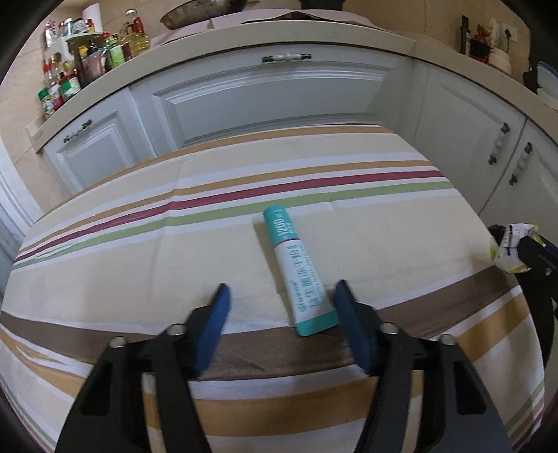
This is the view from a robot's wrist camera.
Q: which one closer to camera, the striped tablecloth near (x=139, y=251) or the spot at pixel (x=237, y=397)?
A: The spot at pixel (x=237, y=397)
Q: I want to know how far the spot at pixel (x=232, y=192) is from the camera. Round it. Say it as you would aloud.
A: Nineteen centimetres
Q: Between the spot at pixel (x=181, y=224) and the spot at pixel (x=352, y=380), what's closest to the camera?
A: The spot at pixel (x=352, y=380)
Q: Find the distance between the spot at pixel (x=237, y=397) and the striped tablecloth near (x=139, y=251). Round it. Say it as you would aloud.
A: Fourteen centimetres
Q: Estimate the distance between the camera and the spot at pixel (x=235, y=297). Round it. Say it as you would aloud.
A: Twelve centimetres
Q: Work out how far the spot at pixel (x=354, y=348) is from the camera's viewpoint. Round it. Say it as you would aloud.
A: Eight centimetres
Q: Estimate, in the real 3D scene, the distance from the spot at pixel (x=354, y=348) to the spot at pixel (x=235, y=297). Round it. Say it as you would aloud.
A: Eight centimetres
